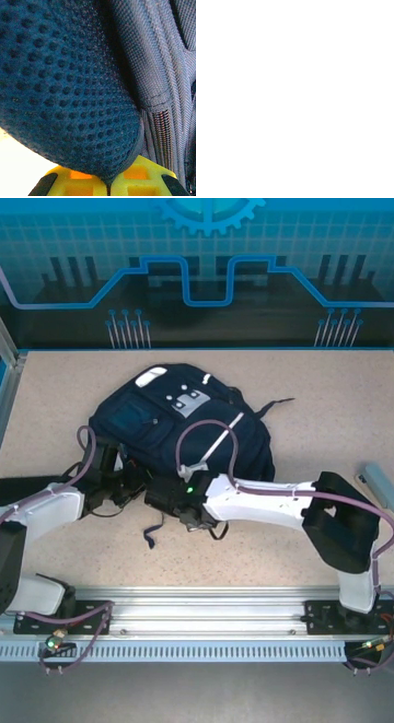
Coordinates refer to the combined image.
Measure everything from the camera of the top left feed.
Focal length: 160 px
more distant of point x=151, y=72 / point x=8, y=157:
point x=8, y=157
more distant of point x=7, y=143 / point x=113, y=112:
point x=7, y=143
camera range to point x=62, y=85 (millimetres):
47
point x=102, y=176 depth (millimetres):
61
